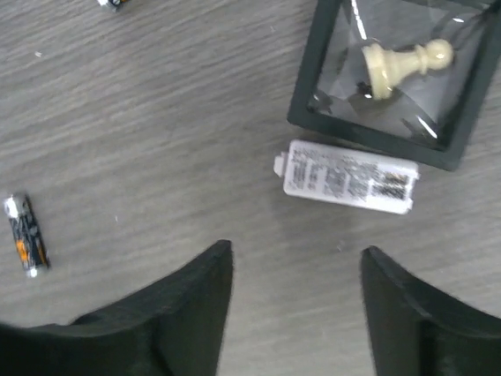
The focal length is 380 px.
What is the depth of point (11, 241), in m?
0.204
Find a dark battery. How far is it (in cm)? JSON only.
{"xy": [25, 228], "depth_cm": 19.3}
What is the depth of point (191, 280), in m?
0.105
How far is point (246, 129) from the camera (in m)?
0.172
